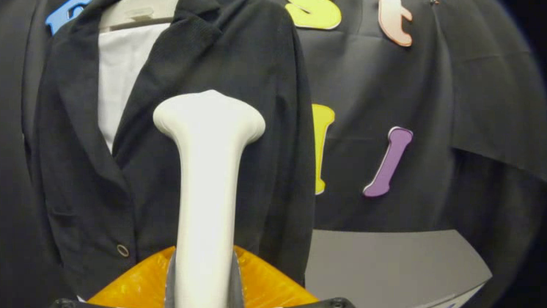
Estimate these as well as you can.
**Question:** Guess how far the button at pixel [123, 250] is from the lens.
**Answer:** Approx. 24.5 cm

**Question:** Let me know the depth of the white shirt at pixel [123, 74].
**Answer:** Approx. 23.5 cm

**Question:** Has the cream garment steamer at pixel [206, 210] got more than 30 cm of space between it and the camera?
**Answer:** No

**Question:** Can you estimate how far the button at pixel [123, 250] is from the cream garment steamer at pixel [206, 210]?
**Answer:** Approx. 23.3 cm

**Question:** Given the black jacket at pixel [147, 151] and point [385, 127], return the one farther from the camera.
**Answer:** Point [385, 127]

**Question:** Give the depth of point [244, 167] relative to the camera.
**Answer:** Approx. 26.1 cm

**Question:** Farther one, point [299, 149] or point [328, 269]?
**Answer:** Point [328, 269]

**Question:** Distance of point [210, 6] from the lens?
**Answer:** Approx. 23.4 cm

